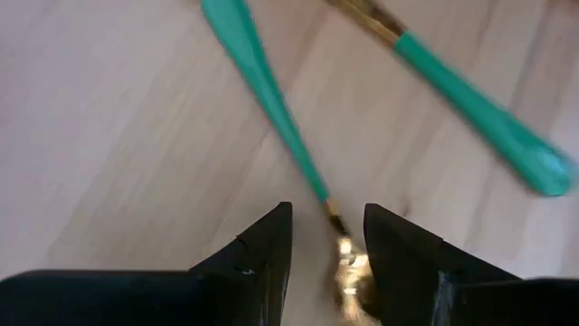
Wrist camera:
The camera sees the spot at x=99, y=115 at a depth of 4.1 in.
From the lens, the spot at x=512, y=68 is about 5.4 in away.
Measured from the camera, the spot at x=253, y=43 is 4.4 in away.
